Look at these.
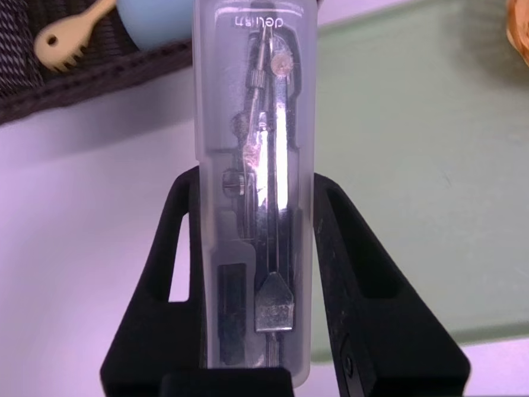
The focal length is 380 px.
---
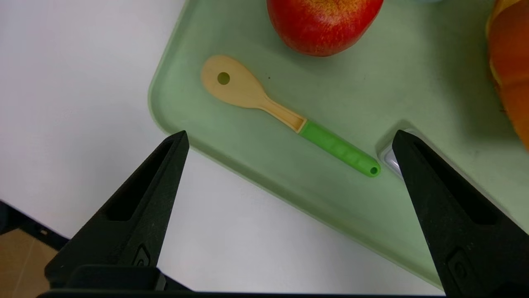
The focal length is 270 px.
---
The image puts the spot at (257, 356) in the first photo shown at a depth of 6 inches.
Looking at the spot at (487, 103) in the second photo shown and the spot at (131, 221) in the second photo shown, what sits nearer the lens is the spot at (131, 221) in the second photo shown.
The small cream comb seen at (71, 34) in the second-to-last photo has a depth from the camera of 13 inches.
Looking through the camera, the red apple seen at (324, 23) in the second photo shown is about 6 inches away.
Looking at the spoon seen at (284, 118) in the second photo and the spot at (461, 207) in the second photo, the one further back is the spoon seen at (284, 118) in the second photo.
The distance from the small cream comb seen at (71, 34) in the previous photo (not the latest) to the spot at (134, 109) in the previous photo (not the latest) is 3 inches.
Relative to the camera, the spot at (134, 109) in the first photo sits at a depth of 14 inches.
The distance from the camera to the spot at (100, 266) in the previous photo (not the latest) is 14 inches.
